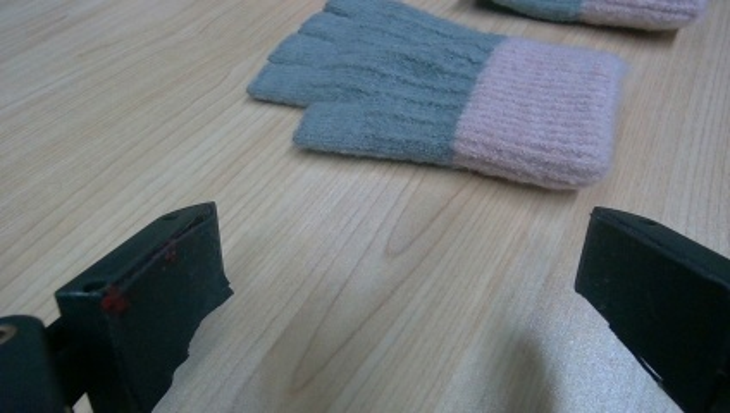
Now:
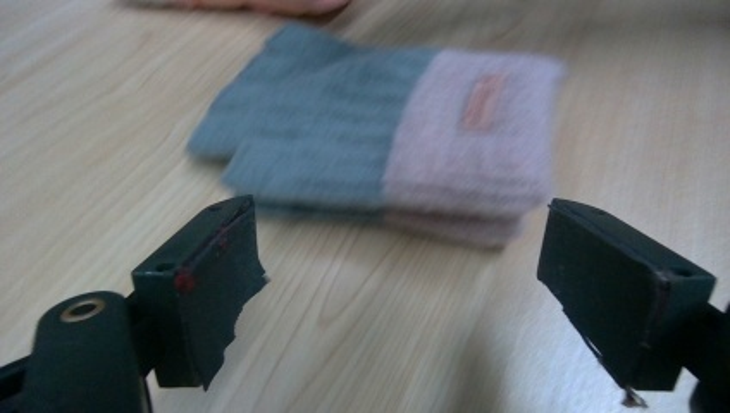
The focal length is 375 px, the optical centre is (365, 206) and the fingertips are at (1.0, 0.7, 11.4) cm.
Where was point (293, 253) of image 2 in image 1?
[356, 190]
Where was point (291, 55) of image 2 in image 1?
[356, 19]
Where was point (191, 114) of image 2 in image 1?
[251, 60]
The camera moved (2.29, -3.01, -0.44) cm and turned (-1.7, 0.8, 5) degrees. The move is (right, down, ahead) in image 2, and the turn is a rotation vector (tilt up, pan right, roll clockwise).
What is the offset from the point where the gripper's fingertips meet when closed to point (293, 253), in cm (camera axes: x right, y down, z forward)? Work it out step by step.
Match in image 1: (356, 190)
Lens distortion: small
Without the rotation = (356, 190) rotated by (1.7, -0.8, -5) degrees = (349, 180)
Parallax in y = 180 - 253 = -73 px
Pixels from centre = 180 - 206 = -26 px
Depth = (focal length * move down - pixels from centre * move ahead) / parallax = (375 * (-3.01) - (-26) * (-0.44)) / (-73) = (-1128.75 - 11.44) / (-73) = -1140.19 / (-73) = 15.6 cm
Right of the camera = (x - centre x) * depth / focal length = (293 - 365) * 15.6 / 375 = -3.0 cm
Down from the camera = (y - centre y) * depth / focal length = (253 - 206) * 15.6 / 375 = 2.0 cm
Offset = (right, down, depth) - fingertips = (-3.0, 2.0, 15.6) - (1.0, 0.7, 11.4) = (-4.0, 1.3, 4.2) cm
Would closing now pinch that exact spot? no
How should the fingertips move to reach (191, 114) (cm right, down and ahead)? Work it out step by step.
Match in image 1: (251, 60)
Lens distortion: small
Without the rotation = (251, 60) rotated by (1.7, -0.8, -5) degrees = (231, 57)
Parallax in y = 57 - 114 = -57 px
Pixels from centre = 57 - 206 = -149 px
Depth = (focal length * move down - pixels from centre * move ahead) / parallax = (375 * (-3.01) - (-149) * (-0.44)) / (-57) = (-1128.75 - 65.56) / (-57) = -1194.31 / (-57) = 21.0 cm
Right of the camera = (x - centre x) * depth / focal length = (191 - 365) * 21.0 / 375 = -9.7 cm
Down from the camera = (y - centre y) * depth / focal length = (114 - 206) * 21.0 / 375 = -5.2 cm
Offset = (right, down, depth) - fingertips = (-9.7, -5.2, 21.0) - (1.0, 0.7, 11.4) = (-10.7, -5.9, 9.6) cm
Would closing now pinch that exact spot? no
